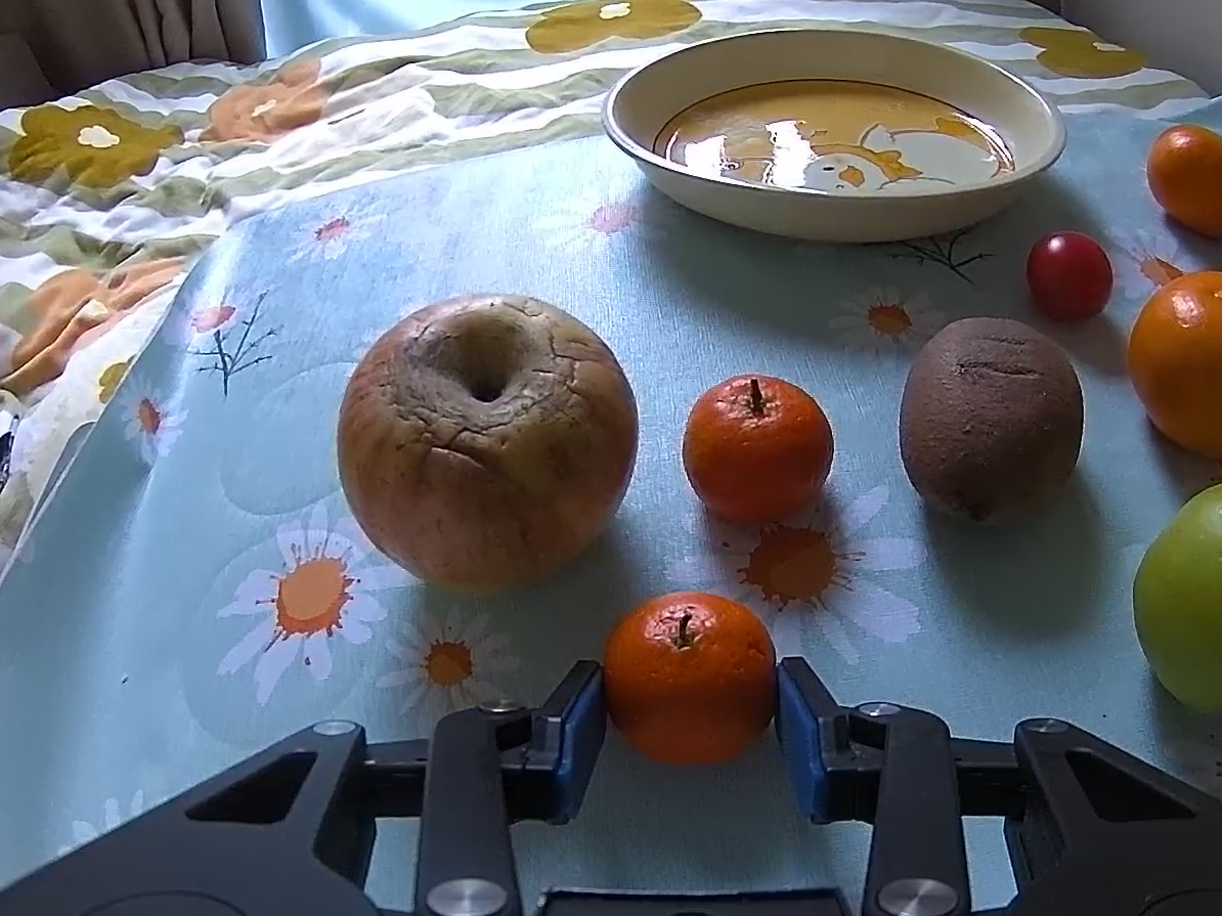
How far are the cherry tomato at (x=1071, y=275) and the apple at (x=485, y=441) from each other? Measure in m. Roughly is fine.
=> About 0.19 m
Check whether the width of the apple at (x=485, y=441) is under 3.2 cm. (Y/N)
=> N
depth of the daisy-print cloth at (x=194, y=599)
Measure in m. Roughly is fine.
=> About 0.20 m
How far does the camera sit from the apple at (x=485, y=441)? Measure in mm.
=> About 148 mm
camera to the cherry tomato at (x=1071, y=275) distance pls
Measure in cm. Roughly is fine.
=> About 22 cm
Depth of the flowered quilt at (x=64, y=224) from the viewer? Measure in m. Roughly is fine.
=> About 0.74 m
